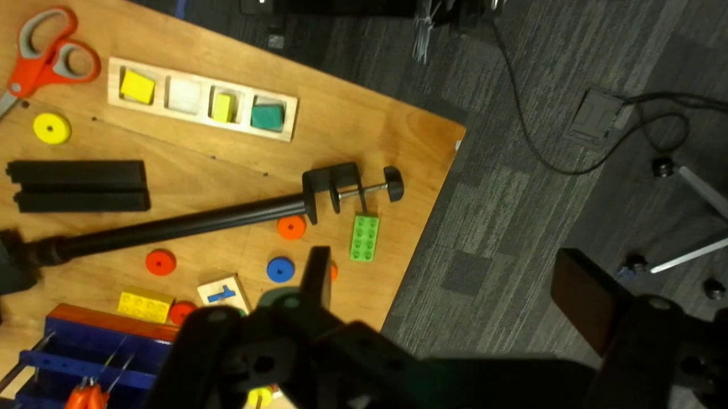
- What's the minimum gripper opening that fits around the block tray at (197,116)?
- approximately 2.1 inches
- please estimate depth for the green brick at (364,238)
- approximately 22.2 inches
- Of the block tray at (197,116) and the blue disc at (280,270), which is a longer way from the camera?
- the blue disc
- Tell me how far into the scene the black clamp bar at (227,221) sits, measured from the camera.
- approximately 20.4 inches
